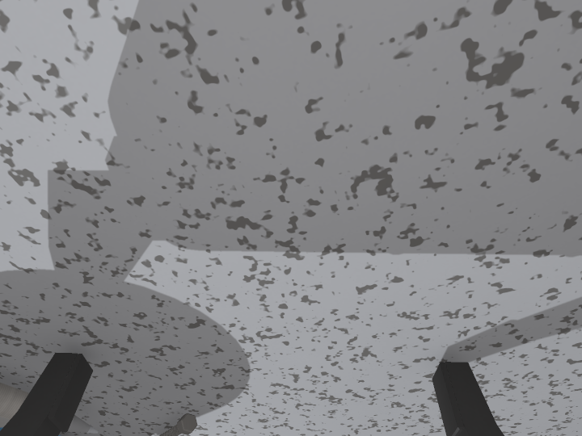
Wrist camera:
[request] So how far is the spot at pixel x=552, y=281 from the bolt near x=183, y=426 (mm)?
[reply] 133
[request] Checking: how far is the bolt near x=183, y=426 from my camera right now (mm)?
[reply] 148
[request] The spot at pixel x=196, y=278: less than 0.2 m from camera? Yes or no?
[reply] yes
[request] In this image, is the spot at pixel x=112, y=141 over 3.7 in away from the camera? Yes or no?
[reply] no
